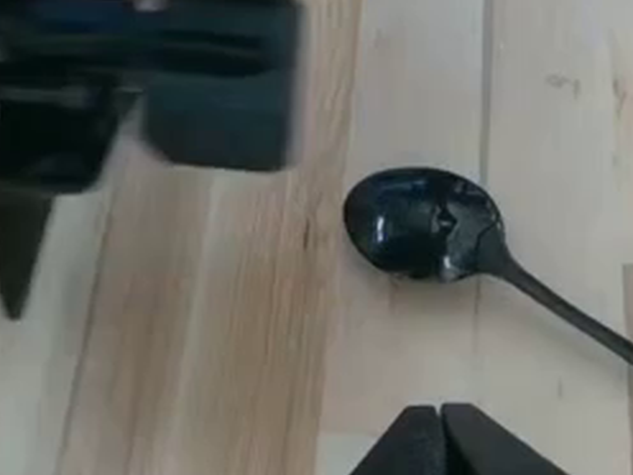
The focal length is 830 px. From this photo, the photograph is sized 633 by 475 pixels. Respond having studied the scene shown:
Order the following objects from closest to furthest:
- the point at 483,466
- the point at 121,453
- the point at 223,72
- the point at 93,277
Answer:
the point at 483,466
the point at 223,72
the point at 121,453
the point at 93,277

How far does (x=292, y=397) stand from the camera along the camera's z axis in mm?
242

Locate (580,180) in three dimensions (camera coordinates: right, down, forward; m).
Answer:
(0.084, -0.018, 0.259)

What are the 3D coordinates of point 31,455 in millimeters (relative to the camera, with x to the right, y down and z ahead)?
(-84, 65, 246)

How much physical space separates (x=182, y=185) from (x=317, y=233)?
0.050 meters

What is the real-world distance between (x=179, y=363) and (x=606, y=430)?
0.126 metres

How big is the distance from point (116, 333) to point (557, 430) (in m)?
0.136

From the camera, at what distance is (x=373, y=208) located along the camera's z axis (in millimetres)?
257

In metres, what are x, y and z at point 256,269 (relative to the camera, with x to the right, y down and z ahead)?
(-0.018, 0.010, 0.263)

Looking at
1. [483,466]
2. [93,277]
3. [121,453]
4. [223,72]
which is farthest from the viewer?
[93,277]

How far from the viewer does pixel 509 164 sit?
0.265m

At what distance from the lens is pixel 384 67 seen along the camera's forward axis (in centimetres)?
29.0

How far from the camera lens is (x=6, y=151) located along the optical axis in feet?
0.616

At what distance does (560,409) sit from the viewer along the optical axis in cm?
22.7

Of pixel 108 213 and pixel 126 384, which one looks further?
pixel 108 213

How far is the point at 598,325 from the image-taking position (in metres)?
0.229

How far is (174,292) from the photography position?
26.3 cm

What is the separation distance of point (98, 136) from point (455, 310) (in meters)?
0.115

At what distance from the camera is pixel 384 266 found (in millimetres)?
247

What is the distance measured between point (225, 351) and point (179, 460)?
35 mm

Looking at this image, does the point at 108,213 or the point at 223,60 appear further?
the point at 108,213

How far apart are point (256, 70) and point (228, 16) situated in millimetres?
16

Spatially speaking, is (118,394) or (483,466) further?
(118,394)
